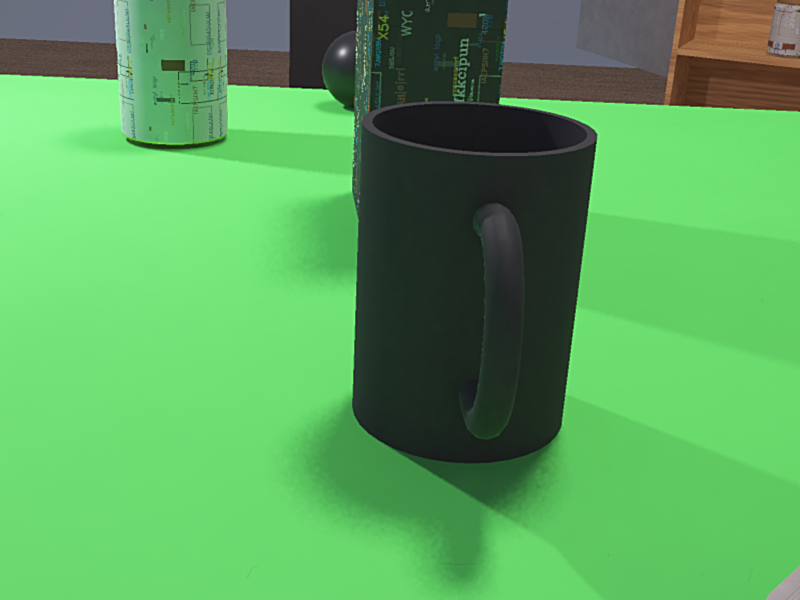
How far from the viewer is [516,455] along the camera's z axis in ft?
1.008

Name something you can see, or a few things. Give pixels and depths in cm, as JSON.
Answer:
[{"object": "mug", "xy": [445, 276], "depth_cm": 28.2}]

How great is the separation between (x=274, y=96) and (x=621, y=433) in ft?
1.729

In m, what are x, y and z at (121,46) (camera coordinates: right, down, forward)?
(-0.166, -0.151, 0.607)

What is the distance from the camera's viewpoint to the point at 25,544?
258 millimetres

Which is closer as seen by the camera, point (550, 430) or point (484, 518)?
point (484, 518)

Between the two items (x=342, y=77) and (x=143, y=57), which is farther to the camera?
(x=342, y=77)

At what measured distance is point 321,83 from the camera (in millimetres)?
2495

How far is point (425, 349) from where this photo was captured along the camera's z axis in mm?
292

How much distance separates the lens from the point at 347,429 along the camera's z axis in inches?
12.55

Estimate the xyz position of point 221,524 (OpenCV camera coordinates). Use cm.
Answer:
(-4.7, 5.9, 26.9)

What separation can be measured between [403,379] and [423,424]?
1.5 centimetres

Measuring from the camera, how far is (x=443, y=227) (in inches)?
10.90

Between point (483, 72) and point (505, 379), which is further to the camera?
point (483, 72)

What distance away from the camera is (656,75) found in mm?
4688

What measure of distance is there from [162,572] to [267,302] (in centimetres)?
17.2

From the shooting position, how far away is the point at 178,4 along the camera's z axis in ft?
1.928

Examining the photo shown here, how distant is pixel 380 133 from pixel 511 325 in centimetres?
7.2
